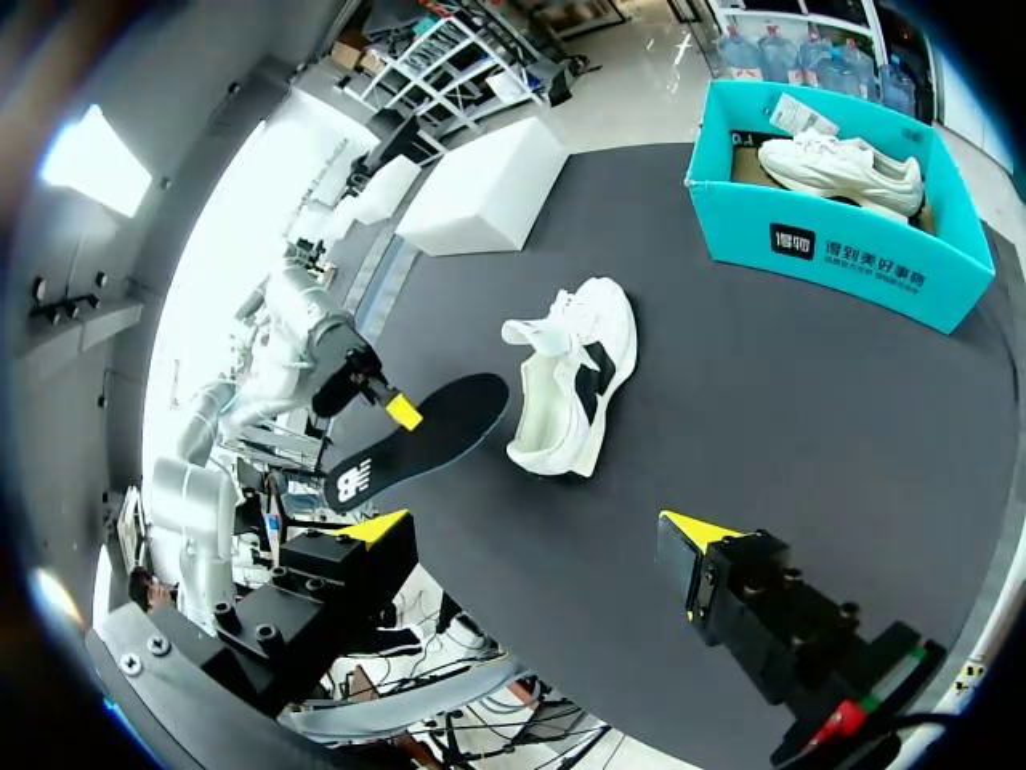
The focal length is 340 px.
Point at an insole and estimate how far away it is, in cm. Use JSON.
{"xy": [460, 413], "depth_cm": 38.3}
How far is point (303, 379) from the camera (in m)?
0.412
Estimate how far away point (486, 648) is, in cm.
95.6
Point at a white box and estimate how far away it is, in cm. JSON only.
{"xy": [478, 201], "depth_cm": 55.4}
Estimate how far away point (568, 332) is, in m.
0.409
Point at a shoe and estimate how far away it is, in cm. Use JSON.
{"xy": [585, 340], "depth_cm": 41.9}
